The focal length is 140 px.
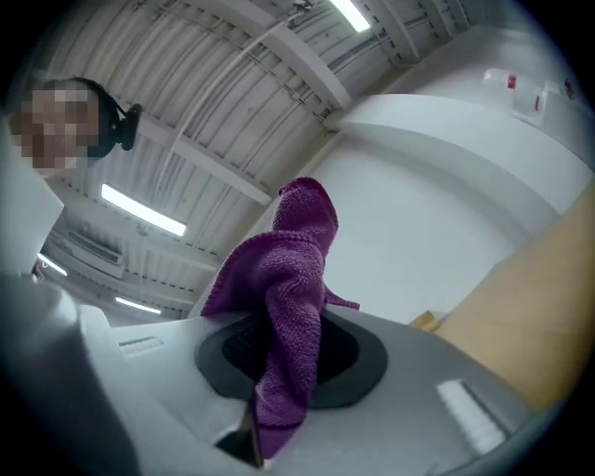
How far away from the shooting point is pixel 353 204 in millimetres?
1044

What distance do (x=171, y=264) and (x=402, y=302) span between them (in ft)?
11.312

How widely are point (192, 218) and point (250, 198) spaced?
37.86 inches

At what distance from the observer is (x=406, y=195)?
2.510ft

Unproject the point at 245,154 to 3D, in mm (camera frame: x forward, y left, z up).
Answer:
(1578, 630, 978)

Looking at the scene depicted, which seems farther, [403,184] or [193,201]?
[193,201]

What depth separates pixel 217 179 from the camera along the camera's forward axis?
1658 mm

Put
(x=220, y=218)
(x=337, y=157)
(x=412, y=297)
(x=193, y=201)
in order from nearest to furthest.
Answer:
(x=412, y=297), (x=337, y=157), (x=193, y=201), (x=220, y=218)

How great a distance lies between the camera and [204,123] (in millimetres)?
1185

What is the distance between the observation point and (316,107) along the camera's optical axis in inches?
55.07

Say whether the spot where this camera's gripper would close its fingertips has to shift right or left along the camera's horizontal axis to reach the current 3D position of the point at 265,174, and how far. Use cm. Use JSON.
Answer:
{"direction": "left", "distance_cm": 41.2}

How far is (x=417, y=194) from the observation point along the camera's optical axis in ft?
2.331

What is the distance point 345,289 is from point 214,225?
2084 mm

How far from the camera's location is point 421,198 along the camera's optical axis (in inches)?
27.04

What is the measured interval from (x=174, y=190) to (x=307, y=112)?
6.585 ft

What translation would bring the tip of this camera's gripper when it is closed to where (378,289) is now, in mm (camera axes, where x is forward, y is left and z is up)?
(599, -478, -271)

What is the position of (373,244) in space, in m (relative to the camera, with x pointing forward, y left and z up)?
(0.830, -0.490, -0.077)

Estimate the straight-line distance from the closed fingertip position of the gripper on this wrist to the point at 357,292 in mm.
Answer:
837

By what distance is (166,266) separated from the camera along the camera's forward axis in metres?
2.205

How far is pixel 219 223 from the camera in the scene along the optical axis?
6.800 ft

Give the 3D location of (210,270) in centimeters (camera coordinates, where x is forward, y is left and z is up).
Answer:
(231.8, 157.6, -68.5)

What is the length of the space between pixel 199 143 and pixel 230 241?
1.586 m

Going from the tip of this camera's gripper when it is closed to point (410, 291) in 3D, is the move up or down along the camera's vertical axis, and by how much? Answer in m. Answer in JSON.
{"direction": "down", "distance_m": 0.252}

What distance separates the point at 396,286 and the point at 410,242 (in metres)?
0.263

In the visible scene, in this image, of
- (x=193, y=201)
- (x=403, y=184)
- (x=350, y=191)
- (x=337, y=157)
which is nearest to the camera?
(x=403, y=184)

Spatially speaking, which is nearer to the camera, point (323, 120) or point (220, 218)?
point (323, 120)

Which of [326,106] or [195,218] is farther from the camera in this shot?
[195,218]
